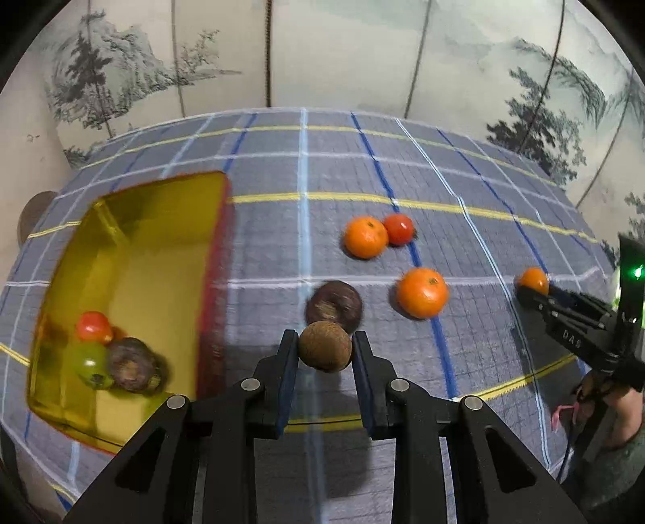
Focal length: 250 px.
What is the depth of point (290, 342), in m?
0.10
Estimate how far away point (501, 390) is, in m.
0.15
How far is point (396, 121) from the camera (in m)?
0.46
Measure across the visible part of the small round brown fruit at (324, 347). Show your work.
Real size ≈ 2.3 cm
Opposite edges: (318, 370), (332, 322)
Apparent size = √((332 - 318)² + (370 - 322)²) = 50 px
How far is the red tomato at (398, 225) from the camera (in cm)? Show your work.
Real size ≈ 3.1 cm
Opposite edges: (395, 213), (404, 245)
Apparent size = √((404 - 395)² + (245 - 213)²) = 33 px
Distance = focal length × real size / apparent size = 250 × 3.1 / 33 = 23.5 cm
